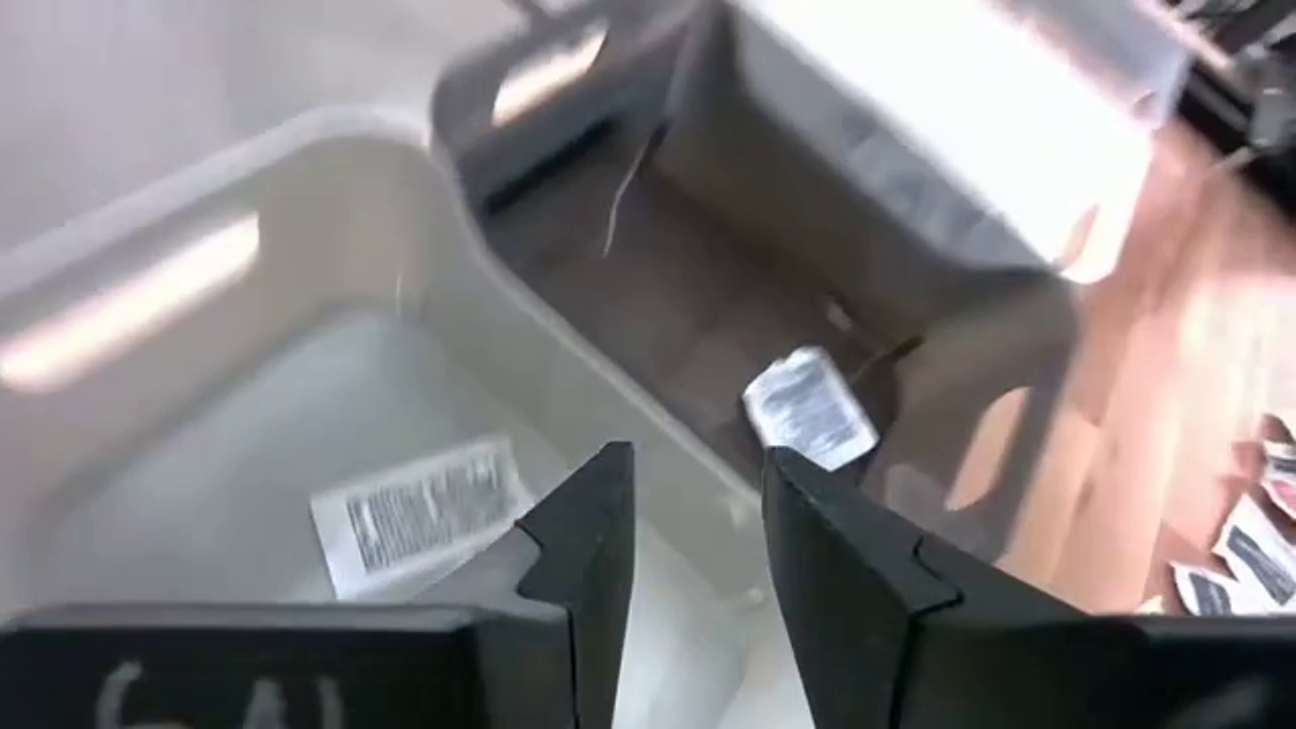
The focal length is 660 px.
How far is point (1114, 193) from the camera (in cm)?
27.7
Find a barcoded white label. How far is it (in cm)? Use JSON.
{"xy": [414, 513], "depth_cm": 19.6}
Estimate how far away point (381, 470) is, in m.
0.198
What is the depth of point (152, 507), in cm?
17.3
